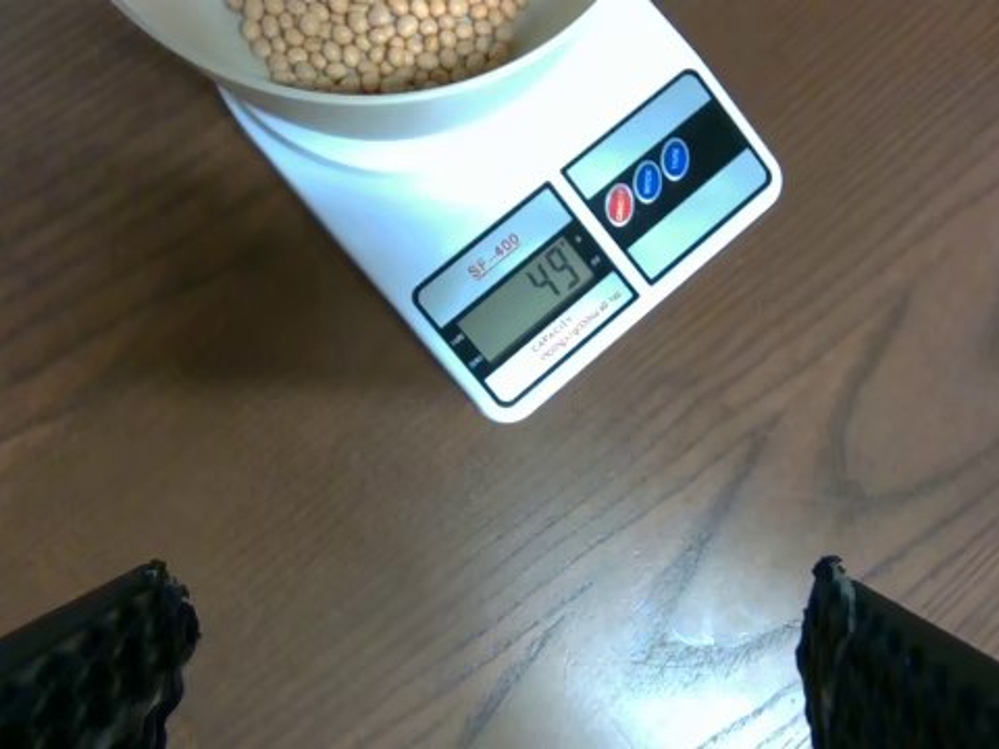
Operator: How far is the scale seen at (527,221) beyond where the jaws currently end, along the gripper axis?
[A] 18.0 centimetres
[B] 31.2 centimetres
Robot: [A]
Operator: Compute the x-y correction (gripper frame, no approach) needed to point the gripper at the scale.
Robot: Right by 0.9 centimetres, then up by 1.2 centimetres.
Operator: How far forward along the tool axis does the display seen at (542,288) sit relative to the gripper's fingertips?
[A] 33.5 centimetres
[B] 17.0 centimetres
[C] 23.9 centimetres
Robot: [B]
